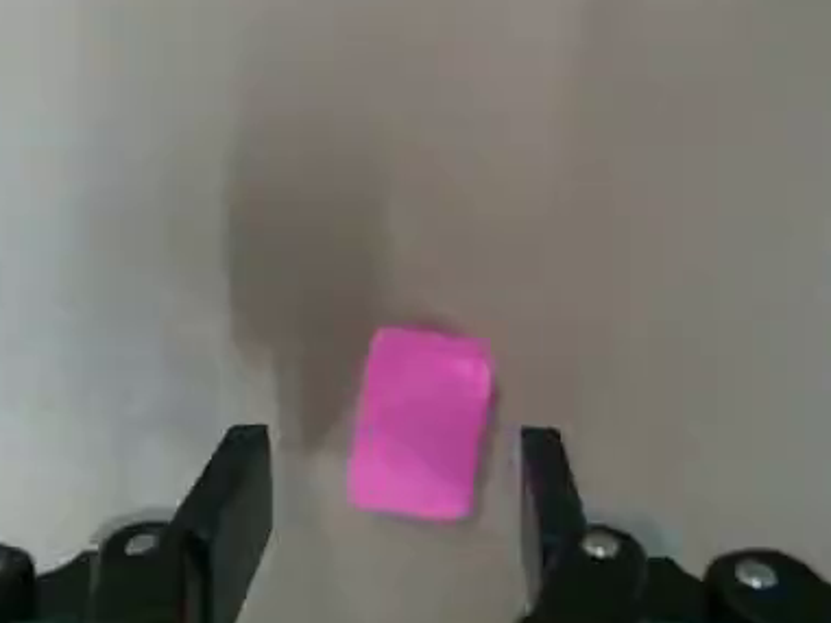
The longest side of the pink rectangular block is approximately 3.5 cm.
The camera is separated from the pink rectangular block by 15.8 cm.
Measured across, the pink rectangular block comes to 2.4 cm.
